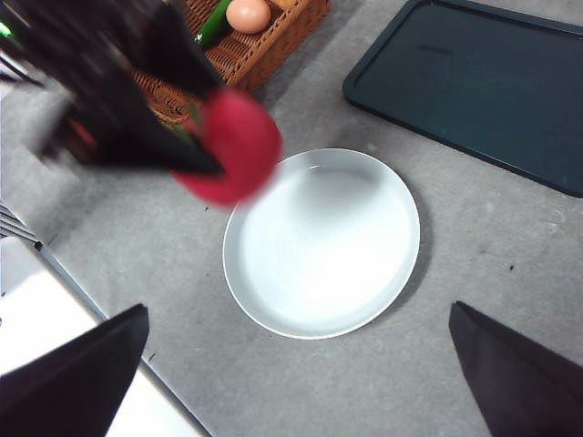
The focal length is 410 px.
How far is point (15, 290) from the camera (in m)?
0.48
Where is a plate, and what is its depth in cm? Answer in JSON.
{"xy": [321, 250], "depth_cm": 38.0}
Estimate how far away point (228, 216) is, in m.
0.43
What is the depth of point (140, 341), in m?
0.12
